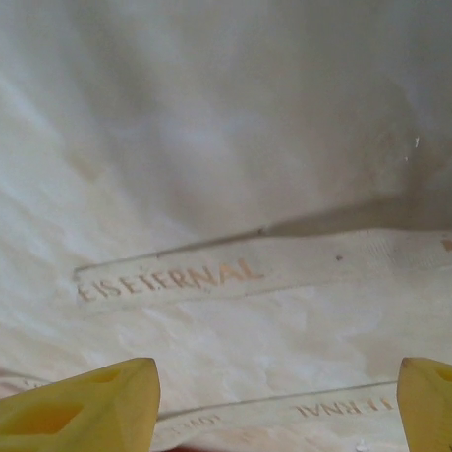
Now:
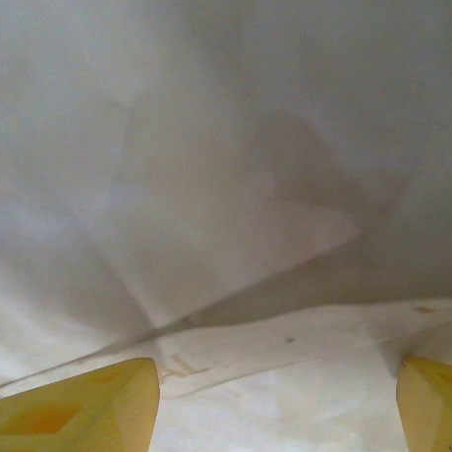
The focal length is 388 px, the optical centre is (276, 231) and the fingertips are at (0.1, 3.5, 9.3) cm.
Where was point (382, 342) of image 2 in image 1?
[410, 271]
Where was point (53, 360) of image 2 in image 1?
[136, 250]
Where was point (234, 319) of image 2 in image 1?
[299, 235]
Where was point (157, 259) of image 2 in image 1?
[256, 176]
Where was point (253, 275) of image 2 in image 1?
[327, 200]
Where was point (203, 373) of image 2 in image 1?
[258, 280]
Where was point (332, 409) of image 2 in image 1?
[351, 329]
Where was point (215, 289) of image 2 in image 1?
[294, 207]
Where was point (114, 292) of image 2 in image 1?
[210, 200]
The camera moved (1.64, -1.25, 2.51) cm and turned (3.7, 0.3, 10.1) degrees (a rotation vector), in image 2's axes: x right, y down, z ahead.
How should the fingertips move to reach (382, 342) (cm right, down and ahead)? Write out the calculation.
Match in image 1: (410, 271)
Lens distortion: small
Without the rotation = (410, 271) rotated by (-3.7, -0.3, -10.1) degrees = (416, 272)
Shift in y = 272 − 342 = -70 px
Pixels from centre = 272 − 231 = 41 px
Depth = (focal length × move down − pixels from centre × move ahead) / shift = (388 × (-1.25) − 41 × 2.51) / (-70) = (-485 − 102.91) / (-70) = -587.91 / (-70) = 8.4 cm
Right of the camera = (x − centre x) × depth / focal length = (382 − 276) × 8.4 / 388 = 2.3 cm
Down from the camera = (y − centre y) × depth / focal length = (342 − 231) × 8.4 / 388 = 2.4 cm
From the fingertips = (right, down, depth) − fingertips = (2.3, 2.4, 8.4) − (0.1, 3.5, 9.3) = (2.2, -1.1, -0.9) cm
Between the fingers? maybe
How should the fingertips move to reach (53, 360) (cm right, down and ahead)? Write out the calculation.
Match in image 1: (136, 250)
Lens distortion: small
Without the rotation = (136, 250) rotated by (-3.7, -0.3, -10.1) degrees = (140, 300)
Shift in x = 140 − 53 = 87 px
Pixels from centre = 140 − 276 = -136 px
Depth = (focal length × move right − pixels from centre × move ahead) / shift = (388 × 1.64 − (-136) × 2.51) / 87 = (636.32 − (-341.36)) / 87 = 977.68 / 87 = 11.2 cm
Right of the camera = (x − centre x) × depth / focal length = (53 − 276) × 11.2 / 388 = -6.4 cm
Down from the camera = (y − centre y) × depth / focal length = (360 − 231) × 11.2 / 388 = 3.7 cm
From the fingertips = (right, down, depth) − fingertips = (-6.4, 3.7, 11.2) − (0.1, 3.5, 9.3) = (-6.5, 0.2, 1.9) cm
Between the fingers? no
